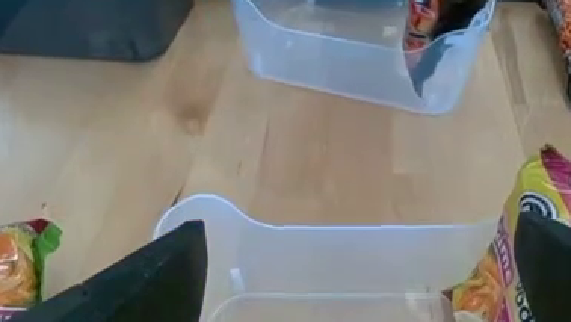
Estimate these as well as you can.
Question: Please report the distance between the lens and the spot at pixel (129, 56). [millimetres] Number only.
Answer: 441

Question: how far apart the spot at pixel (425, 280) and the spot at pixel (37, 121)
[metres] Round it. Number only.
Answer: 0.32

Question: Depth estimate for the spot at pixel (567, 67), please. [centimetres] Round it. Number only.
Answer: 39

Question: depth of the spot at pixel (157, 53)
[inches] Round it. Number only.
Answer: 18

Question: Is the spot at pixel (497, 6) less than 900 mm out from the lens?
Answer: yes

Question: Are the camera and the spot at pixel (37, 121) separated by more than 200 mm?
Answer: yes

